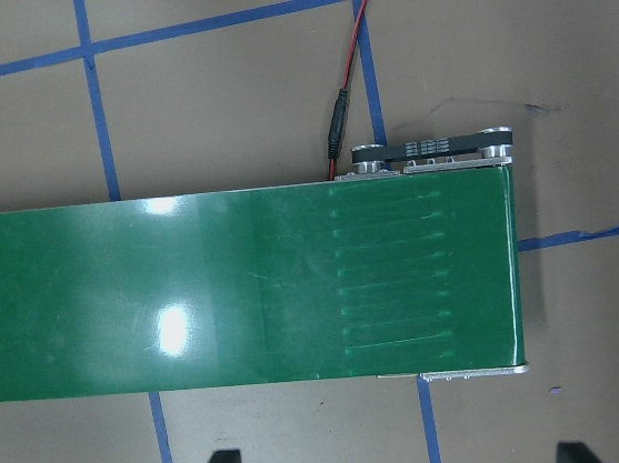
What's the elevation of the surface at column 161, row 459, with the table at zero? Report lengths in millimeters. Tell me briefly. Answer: Measured up from the table, the surface at column 161, row 459 is at 0 millimetres.
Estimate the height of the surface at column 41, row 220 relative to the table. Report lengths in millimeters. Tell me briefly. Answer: Relative to the table, the height of the surface at column 41, row 220 is 66 millimetres.
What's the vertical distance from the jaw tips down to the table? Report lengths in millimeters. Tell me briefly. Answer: To bring its tips level with the table, the hand must descend 302 millimetres.
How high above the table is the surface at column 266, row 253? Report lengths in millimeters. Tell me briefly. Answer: The surface at column 266, row 253 is 68 millimetres above the table.
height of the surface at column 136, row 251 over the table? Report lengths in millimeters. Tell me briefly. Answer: Relative to the table, the height of the surface at column 136, row 251 is 67 millimetres.
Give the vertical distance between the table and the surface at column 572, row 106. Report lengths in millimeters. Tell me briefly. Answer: The surface at column 572, row 106 is 0 millimetres above the table.
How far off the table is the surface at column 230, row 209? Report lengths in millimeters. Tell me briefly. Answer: The surface at column 230, row 209 is 68 millimetres above the table.
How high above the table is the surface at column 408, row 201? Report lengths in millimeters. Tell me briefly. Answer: Relative to the table, the height of the surface at column 408, row 201 is 70 millimetres.
